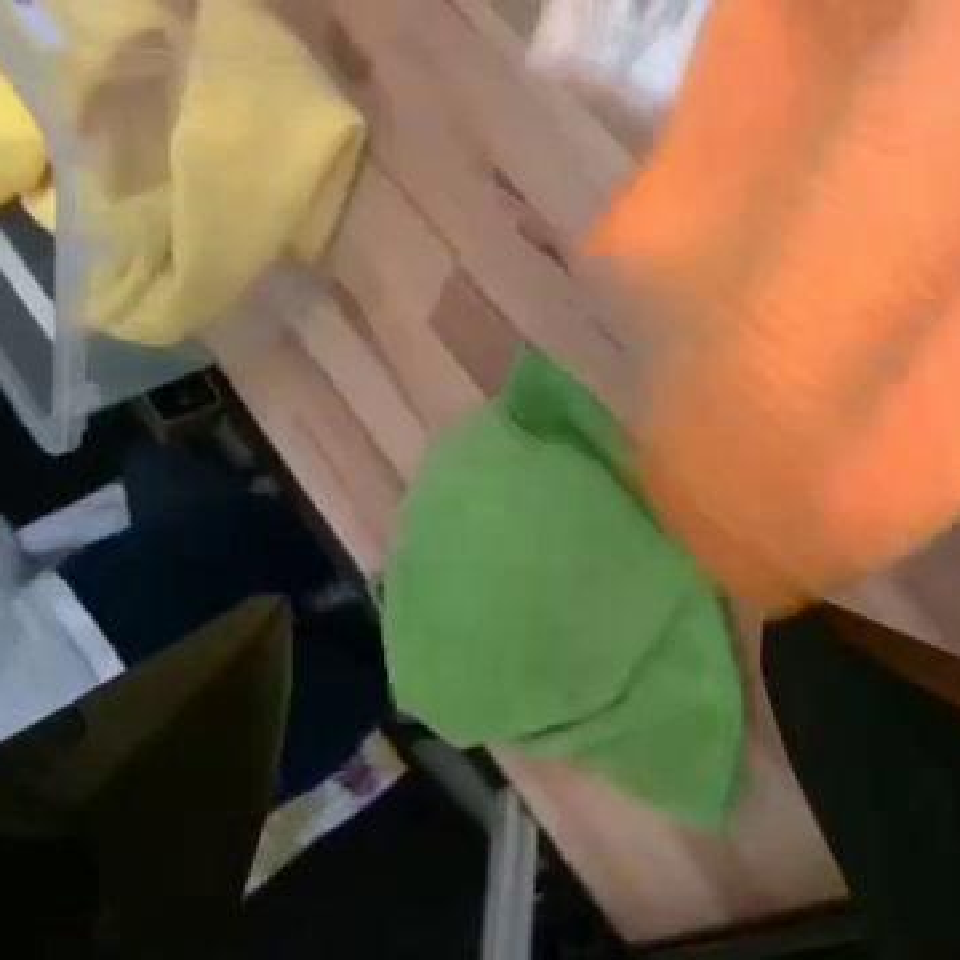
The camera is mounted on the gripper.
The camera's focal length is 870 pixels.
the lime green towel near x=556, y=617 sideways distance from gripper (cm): right: 3
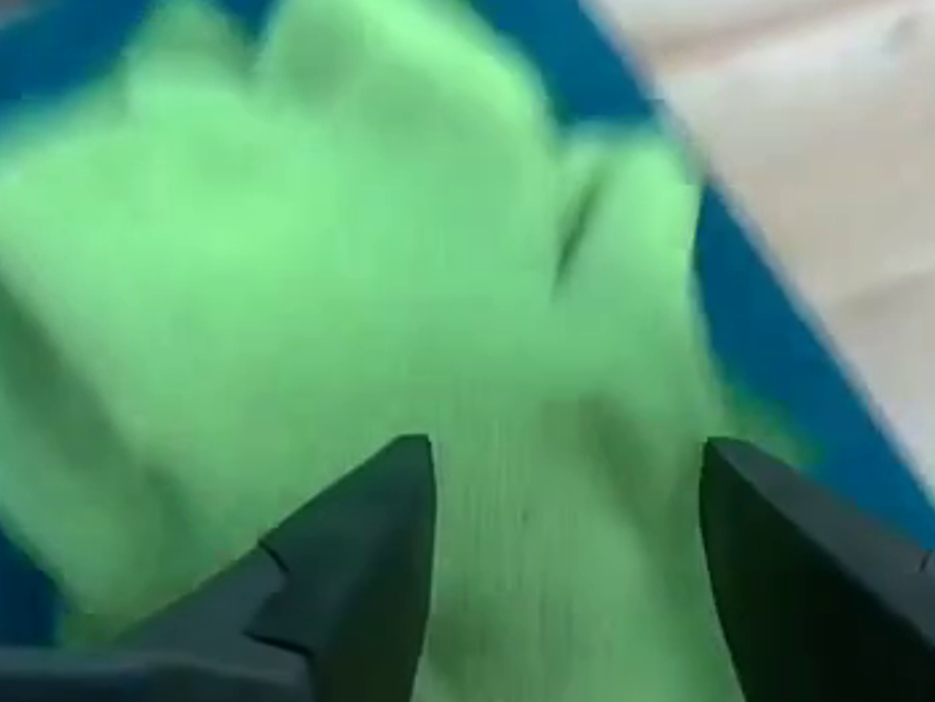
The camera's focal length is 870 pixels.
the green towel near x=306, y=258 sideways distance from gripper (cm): left: 5
